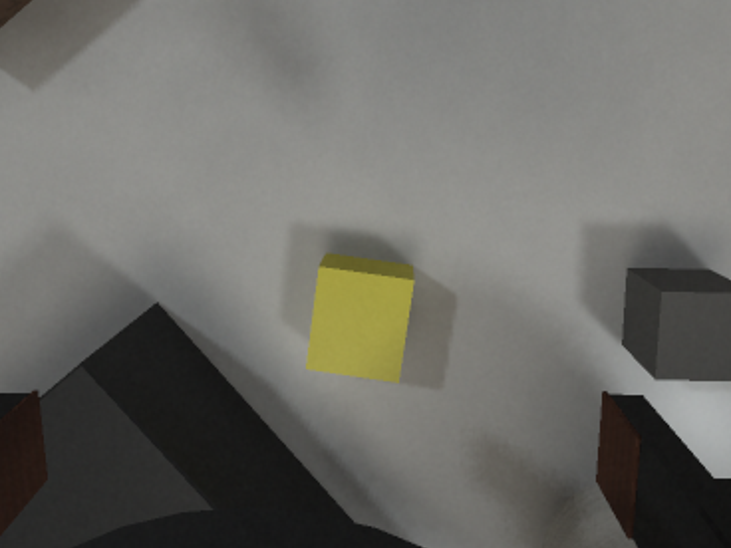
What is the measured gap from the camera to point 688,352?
0.191 metres

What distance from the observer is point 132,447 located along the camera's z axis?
180 mm

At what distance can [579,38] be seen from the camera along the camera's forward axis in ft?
0.635

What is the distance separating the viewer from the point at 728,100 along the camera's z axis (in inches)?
7.73

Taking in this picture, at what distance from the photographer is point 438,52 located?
19.7 centimetres
